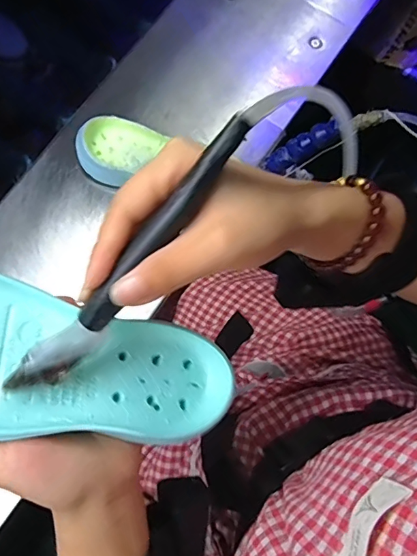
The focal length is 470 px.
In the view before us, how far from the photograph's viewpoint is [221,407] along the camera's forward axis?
26.8 cm

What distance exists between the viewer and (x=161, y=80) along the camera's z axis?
0.628 metres

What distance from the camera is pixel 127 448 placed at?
26.6 cm

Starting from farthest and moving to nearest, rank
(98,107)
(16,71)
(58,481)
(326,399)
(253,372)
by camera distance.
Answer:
1. (16,71)
2. (98,107)
3. (253,372)
4. (326,399)
5. (58,481)

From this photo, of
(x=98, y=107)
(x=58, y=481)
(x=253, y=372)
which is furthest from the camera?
(x=98, y=107)

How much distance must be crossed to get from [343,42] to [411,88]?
19.7 cm

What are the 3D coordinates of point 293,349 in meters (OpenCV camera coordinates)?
(0.092, 0.078, 0.511)

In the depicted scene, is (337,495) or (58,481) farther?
(337,495)

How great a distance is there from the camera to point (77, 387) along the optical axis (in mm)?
254

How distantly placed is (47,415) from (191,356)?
8.9 centimetres

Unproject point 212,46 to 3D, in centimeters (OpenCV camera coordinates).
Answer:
(0.6, -32.3, 64.9)

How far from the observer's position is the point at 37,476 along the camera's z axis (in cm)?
22.8

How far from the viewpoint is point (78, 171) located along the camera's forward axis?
58.3 centimetres

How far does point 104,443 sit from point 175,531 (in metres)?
0.086

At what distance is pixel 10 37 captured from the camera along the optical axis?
2.182 feet

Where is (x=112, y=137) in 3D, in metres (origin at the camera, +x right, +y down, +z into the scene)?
(-0.120, -0.175, 0.574)

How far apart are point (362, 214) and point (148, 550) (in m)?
0.230

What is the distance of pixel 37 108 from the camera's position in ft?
2.284

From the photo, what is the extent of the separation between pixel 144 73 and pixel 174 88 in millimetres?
46

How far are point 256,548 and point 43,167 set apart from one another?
48.2 cm

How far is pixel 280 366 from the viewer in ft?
1.677

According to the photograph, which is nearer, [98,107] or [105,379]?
[105,379]
